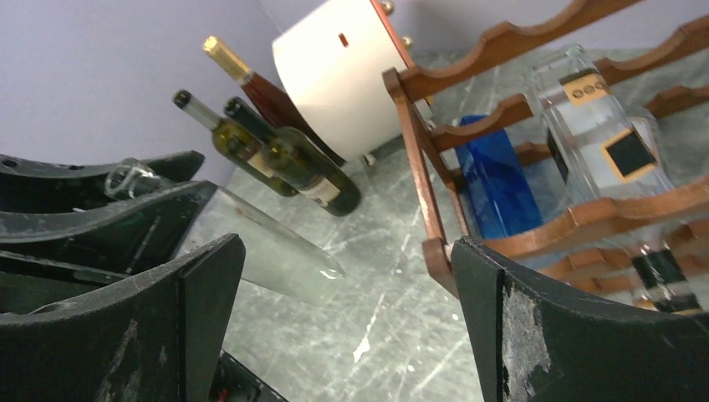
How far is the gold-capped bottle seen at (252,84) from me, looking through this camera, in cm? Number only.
55.3
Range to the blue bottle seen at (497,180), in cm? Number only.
47.5
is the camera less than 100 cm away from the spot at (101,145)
Yes.
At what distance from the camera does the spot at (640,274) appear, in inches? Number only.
12.4
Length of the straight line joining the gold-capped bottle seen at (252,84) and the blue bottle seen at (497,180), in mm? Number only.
386
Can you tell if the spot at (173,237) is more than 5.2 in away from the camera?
Yes.
